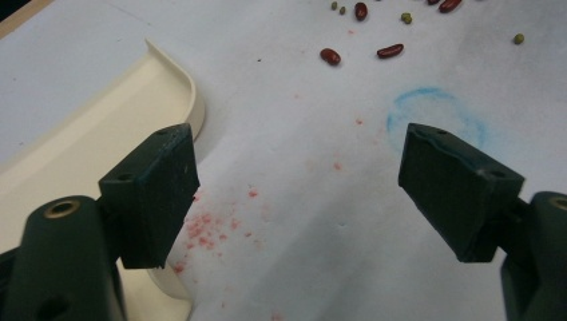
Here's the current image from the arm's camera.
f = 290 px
Relative to the point at column 395, row 253, how far back does the point at column 16, row 72 sit (millimetres)? Reply in plain English.
Answer: 134 mm, approximately.
Estimate the camera's range to the point at column 532, row 134. (in millimetres) Reply in plain English.
Answer: The point at column 532, row 134 sits about 134 mm away.
Distance of the point at column 507, row 36 relative to the point at column 197, row 264 (millimetres)? Reply in plain English.
Answer: About 207 mm apart.
Depth estimate for the point at column 197, row 264, please. (in millimetres) Reply in plain English.
Answer: Close to 139 mm.
How far is the point at column 395, row 253 away from the point at column 100, row 83 (millimetres)? Reply in plain English.
Answer: Around 236 mm.
is the point at column 507, row 36 more distant from the lens than the point at column 100, row 83
Answer: Nope.
